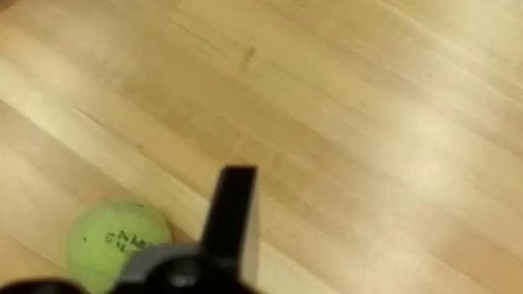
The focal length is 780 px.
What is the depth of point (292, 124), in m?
0.512
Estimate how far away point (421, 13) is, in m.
0.500
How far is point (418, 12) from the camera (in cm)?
50.1
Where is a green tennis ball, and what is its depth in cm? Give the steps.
Location: (118, 228)
Endpoints: (89, 210), (127, 260)
Size in pixels = √((127 - 89)² + (260 - 210)²) = 63 px
Real size ≈ 3.9 cm
Distance from the camera = focal length · real size / size in pixels = 780 · 3.9 / 63 = 48.3 cm
